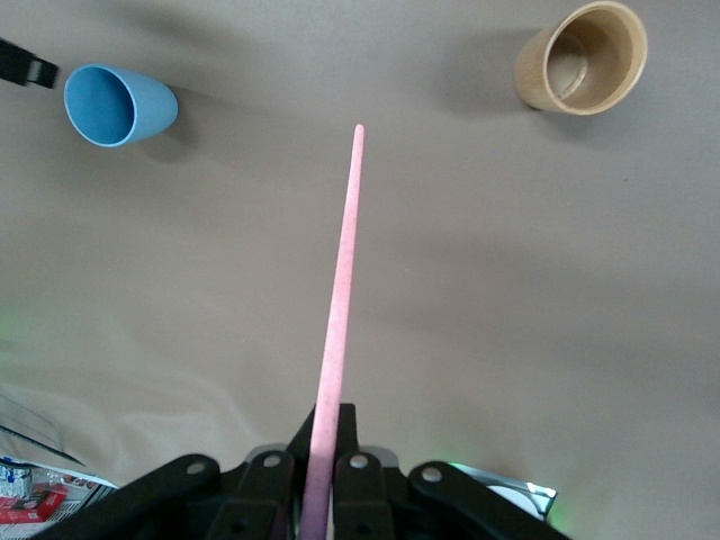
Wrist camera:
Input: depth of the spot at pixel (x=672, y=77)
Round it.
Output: around 46 centimeters
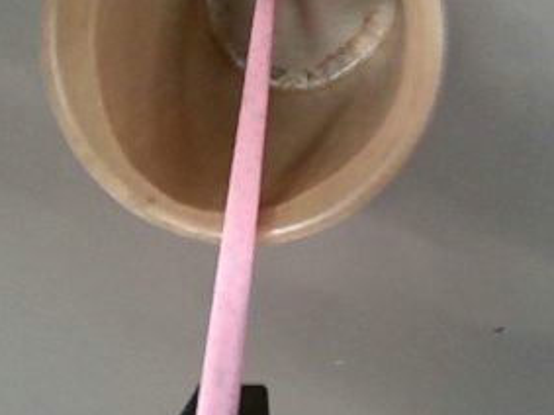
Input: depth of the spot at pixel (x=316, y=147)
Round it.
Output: around 21 centimeters
